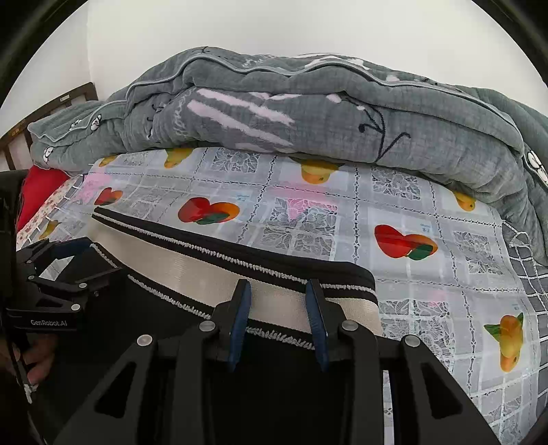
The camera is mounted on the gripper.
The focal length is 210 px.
So how far is the spot at <375, 114> from the pants at pixel <274, 393>? Use a full sentence. The spot at <375, 114> and the pants at pixel <274, 393> are 28.9 cm apart.
For this photo, is the pants at pixel <274, 393> or the spot at <403, 324> closer to the camera? Use a full sentence. In this photo, of the pants at pixel <274, 393> and the spot at <403, 324>, the one closer to the camera is the pants at pixel <274, 393>.
Quick one: the waistband at pixel <206, 270> nearer the lens than the spot at <415, 143>? Answer yes or no. yes
how far away is the spot at <166, 167> from the camera in this shot
Use a full sentence. From the lens, the spot at <166, 167> is about 31.8 cm away.
Depth of the spot at <201, 197> from the viewer? Use a full sentence. Relative to the camera, the spot at <201, 197> sits at a depth of 27.5 cm.
How far is the spot at <305, 376> from where the picture was taken? Use a full sentence. In camera coordinates, the spot at <305, 376> has a depth of 9.3 cm.
